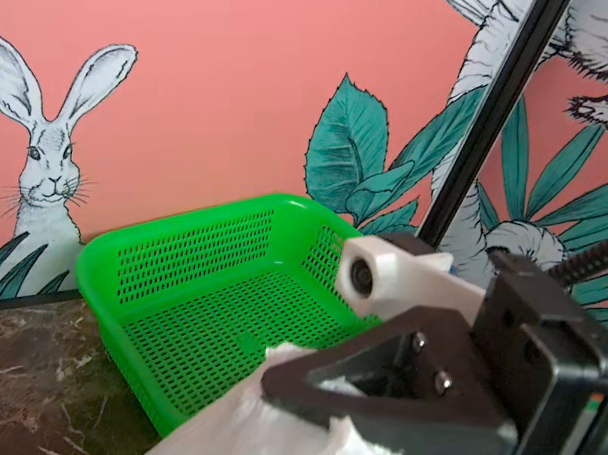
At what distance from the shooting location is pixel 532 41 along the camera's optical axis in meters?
0.813

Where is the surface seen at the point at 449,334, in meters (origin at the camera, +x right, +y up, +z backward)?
(0.053, -0.038, -0.208)

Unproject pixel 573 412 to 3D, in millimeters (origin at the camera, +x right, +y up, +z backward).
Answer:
(78, -51, -169)

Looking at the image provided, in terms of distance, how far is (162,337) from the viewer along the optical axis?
0.569m

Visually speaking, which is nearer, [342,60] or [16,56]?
[16,56]

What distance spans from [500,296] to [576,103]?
2.297ft

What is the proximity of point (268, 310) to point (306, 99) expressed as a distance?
266mm

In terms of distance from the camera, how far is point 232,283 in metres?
0.682

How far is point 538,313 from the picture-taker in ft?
0.577

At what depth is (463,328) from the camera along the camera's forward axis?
0.692 feet

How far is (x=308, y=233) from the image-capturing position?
0.737 meters

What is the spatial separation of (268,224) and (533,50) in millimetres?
469

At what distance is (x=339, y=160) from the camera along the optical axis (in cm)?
76.7

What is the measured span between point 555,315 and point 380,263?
0.098 meters

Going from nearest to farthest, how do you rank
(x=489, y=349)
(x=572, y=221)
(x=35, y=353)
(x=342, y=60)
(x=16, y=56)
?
(x=489, y=349) < (x=16, y=56) < (x=35, y=353) < (x=342, y=60) < (x=572, y=221)

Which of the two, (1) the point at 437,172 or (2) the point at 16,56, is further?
(1) the point at 437,172

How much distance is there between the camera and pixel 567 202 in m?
0.810
